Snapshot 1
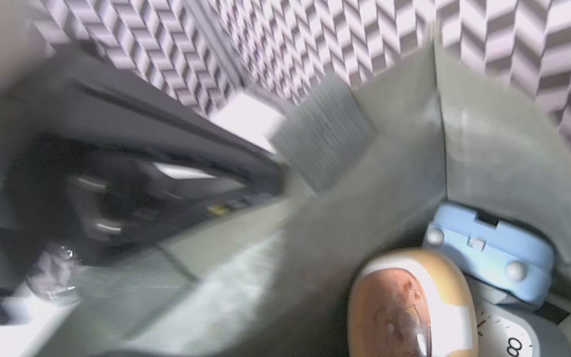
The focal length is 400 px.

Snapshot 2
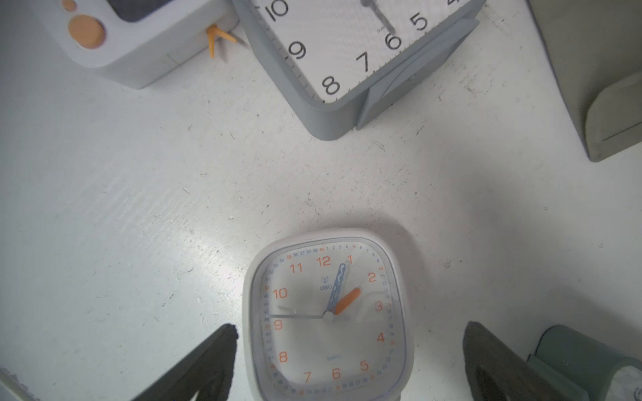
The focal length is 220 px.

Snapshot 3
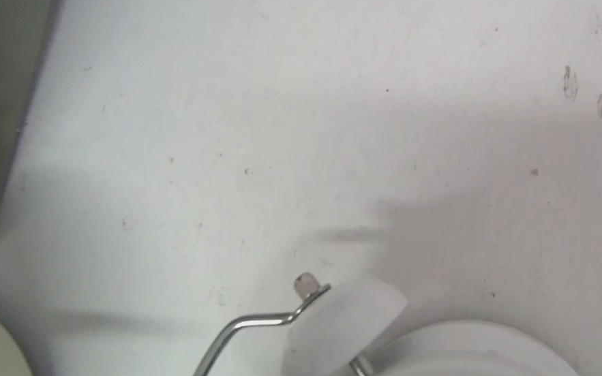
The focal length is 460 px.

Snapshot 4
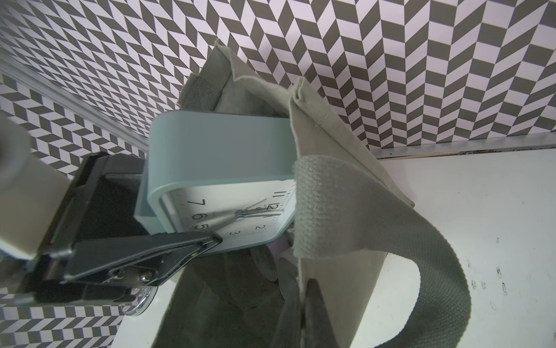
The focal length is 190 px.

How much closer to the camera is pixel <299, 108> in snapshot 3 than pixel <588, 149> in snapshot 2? 27 mm
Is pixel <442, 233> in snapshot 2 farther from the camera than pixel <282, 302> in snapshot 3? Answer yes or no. yes
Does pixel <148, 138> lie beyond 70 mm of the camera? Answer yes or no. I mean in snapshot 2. yes
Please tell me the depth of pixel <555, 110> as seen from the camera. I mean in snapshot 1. 289 mm
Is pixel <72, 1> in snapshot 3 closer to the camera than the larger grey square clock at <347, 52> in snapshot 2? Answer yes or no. no
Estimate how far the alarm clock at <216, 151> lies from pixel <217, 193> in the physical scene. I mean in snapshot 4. 29 mm
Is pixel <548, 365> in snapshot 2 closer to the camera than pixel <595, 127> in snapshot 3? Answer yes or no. no
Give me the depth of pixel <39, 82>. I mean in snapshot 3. 176 mm
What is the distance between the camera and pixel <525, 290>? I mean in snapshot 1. 178 mm
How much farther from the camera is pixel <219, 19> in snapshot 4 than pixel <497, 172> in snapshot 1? 86 mm
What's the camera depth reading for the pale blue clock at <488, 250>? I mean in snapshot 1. 190 mm
